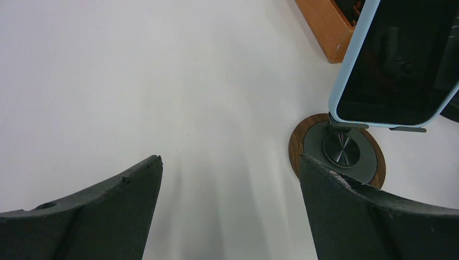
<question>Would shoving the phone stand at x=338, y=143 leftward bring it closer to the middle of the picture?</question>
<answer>yes</answer>
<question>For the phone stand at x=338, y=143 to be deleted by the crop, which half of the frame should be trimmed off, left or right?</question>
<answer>right</answer>
